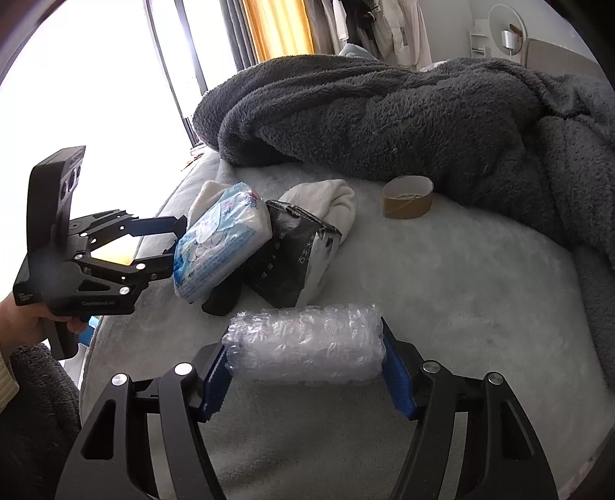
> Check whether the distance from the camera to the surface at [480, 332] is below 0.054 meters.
No
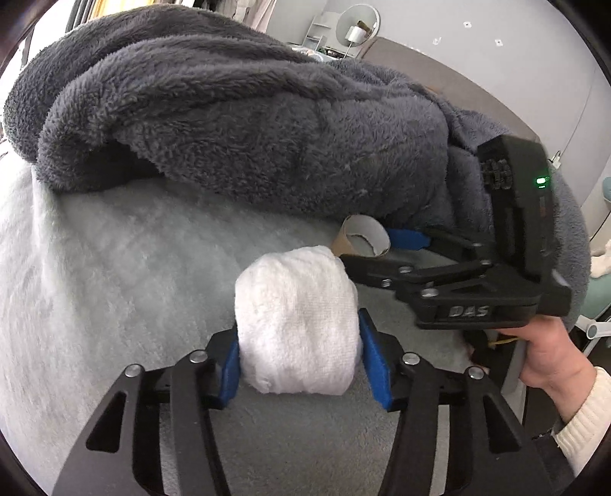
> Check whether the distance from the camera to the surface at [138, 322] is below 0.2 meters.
Yes
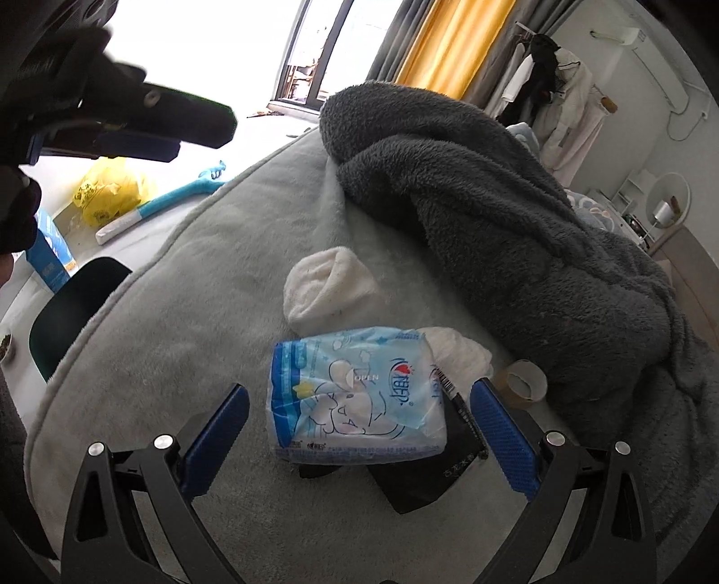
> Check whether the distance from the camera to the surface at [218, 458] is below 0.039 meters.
No
